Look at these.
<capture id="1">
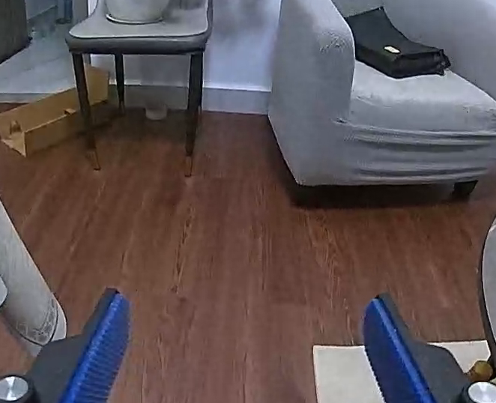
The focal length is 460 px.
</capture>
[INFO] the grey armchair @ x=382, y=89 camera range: 111.1cm.
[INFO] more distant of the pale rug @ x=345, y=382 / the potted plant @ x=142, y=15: The potted plant.
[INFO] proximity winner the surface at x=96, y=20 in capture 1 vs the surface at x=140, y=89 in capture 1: The surface at x=96, y=20 in capture 1.
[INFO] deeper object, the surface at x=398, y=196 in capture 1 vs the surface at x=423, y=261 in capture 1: The surface at x=398, y=196 in capture 1.
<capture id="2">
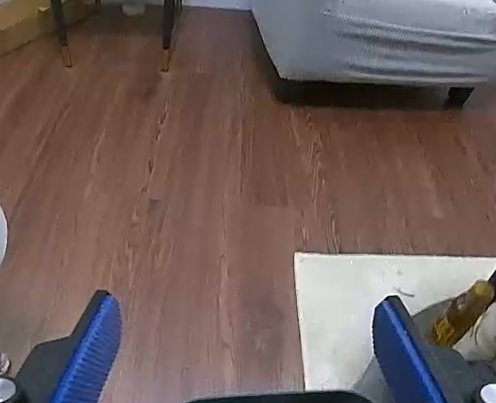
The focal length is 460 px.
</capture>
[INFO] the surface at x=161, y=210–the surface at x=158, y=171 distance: 11.3cm.
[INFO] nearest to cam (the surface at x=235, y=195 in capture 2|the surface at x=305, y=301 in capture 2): The surface at x=305, y=301 in capture 2.
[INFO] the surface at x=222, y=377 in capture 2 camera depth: 68.5cm.
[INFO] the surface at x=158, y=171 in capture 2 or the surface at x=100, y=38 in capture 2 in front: The surface at x=158, y=171 in capture 2.
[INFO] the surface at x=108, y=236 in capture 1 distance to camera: 114.8cm.
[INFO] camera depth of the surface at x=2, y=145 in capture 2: 99.2cm.
